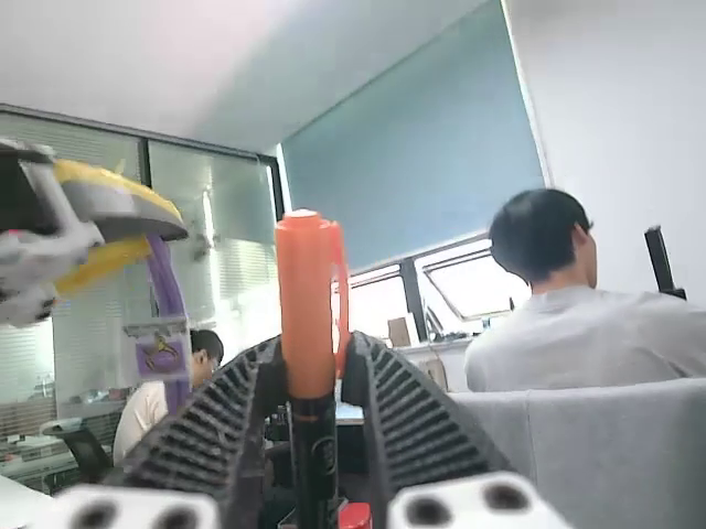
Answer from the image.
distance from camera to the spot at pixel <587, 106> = 1820mm
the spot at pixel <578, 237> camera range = 905mm
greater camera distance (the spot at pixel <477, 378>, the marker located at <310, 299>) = the spot at pixel <477, 378>
